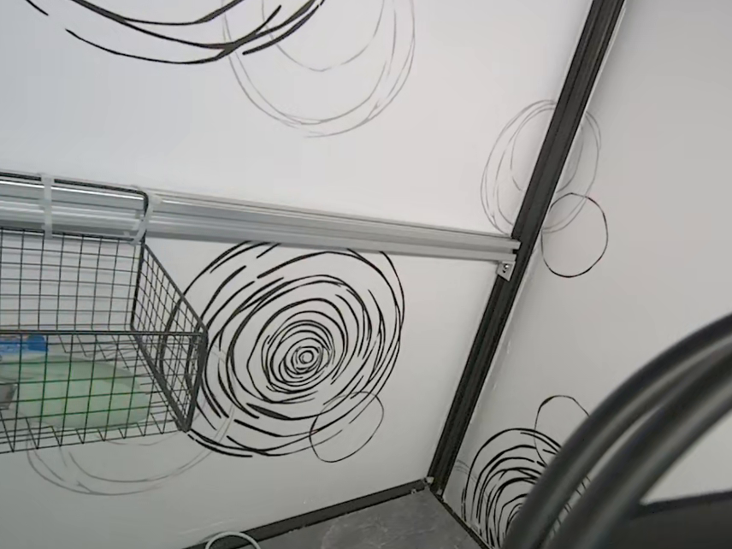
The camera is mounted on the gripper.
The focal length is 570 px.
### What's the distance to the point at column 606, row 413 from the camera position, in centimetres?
Around 7.2cm.

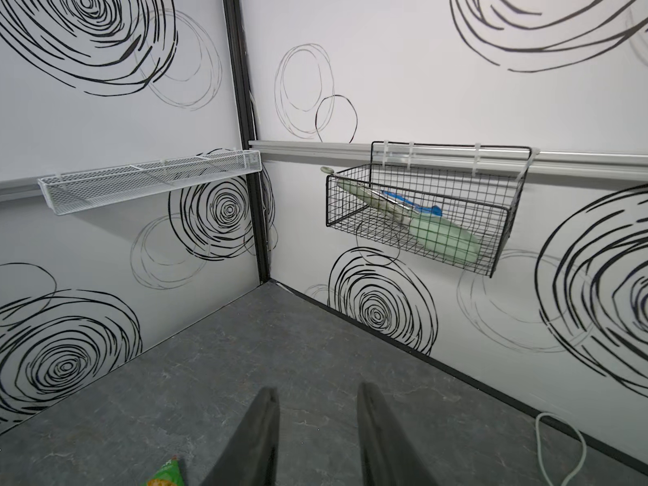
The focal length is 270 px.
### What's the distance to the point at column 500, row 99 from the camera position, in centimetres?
Around 42.7cm.

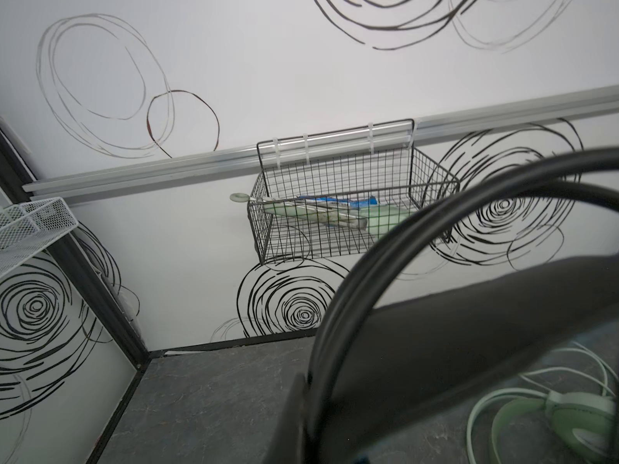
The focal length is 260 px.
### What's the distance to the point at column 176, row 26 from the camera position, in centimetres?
Around 38.9cm.

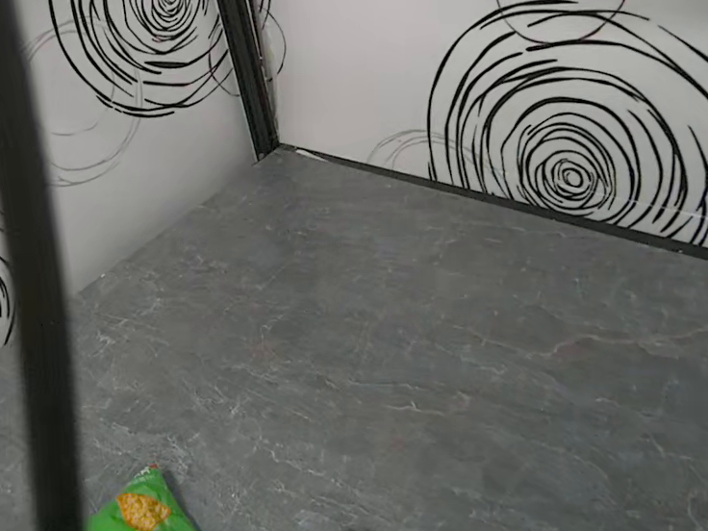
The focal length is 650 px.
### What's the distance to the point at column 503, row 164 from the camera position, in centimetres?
Around 79.2cm.

